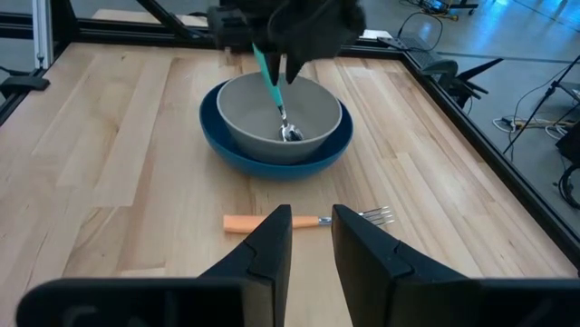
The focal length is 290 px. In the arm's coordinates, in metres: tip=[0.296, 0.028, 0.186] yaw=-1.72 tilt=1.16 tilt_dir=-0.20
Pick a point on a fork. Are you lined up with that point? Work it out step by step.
Fork: at (238, 223)
Where the gripper would land if lowered straight down: below the picture
Error right in the picture ≈ -0.044 m
Error up in the picture ≈ 0.127 m
Picture right, in the arm's axes = (cos(yaw), sin(yaw)) = (cos(-1.72), sin(-1.72)) = (-0.149, -0.989)
Picture up, in the arm's axes = (-sin(yaw), cos(yaw)) = (0.989, -0.149)
Move = error right · picture right + error up · picture up = -0.044 · (-0.149, -0.989) + 0.127 · (0.989, -0.149) = (0.132, 0.025) m
New position = tip + move = (0.296, 0.028) + (0.132, 0.025) = (0.428, 0.053) m
Distance to move = √(0.132² + 0.025²) = 0.134 m
Lined up (within 0.02 m)? 0.134 ≥ 0.02, so no
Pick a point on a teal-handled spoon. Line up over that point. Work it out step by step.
Teal-handled spoon: at (291, 134)
Where the gripper would land if lowered straight down: below the picture
Error right in the picture ≈ 0.014 m
Error up in the picture ≈ 0.284 m
Picture right, in the arm's axes = (cos(yaw), sin(yaw)) = (cos(-1.72), sin(-1.72)) = (-0.149, -0.989)
Picture up, in the arm's axes = (-sin(yaw), cos(yaw)) = (0.989, -0.149)
Move = error right · picture right + error up · picture up = 0.014 · (-0.149, -0.989) + 0.284 · (0.989, -0.149) = (0.279, -0.056) m
New position = tip + move = (0.296, 0.028) + (0.279, -0.056) = (0.575, -0.028) m
Distance to move = √(0.279² + (-0.056)²) = 0.285 m
Lined up already (within 0.02 m)? 0.285 ≥ 0.02, so no
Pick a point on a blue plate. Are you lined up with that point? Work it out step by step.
Blue plate: at (266, 171)
Where the gripper would land if lowered straight down: below the picture
Error right in the picture ≈ -0.018 m
Error up in the picture ≈ 0.185 m
Picture right, in the arm's axes = (cos(yaw), sin(yaw)) = (cos(-1.72), sin(-1.72)) = (-0.149, -0.989)
Picture up, in the arm's axes = (-sin(yaw), cos(yaw)) = (0.989, -0.149)
Move = error right · picture right + error up · picture up = -0.018 · (-0.149, -0.989) + 0.185 · (0.989, -0.149) = (0.186, -0.010) m
New position = tip + move = (0.296, 0.028) + (0.186, -0.010) = (0.482, 0.018) m
Distance to move = √(0.186² + (-0.010)²) = 0.186 m
Lined up (within 0.02 m)? 0.186 ≥ 0.02, so no
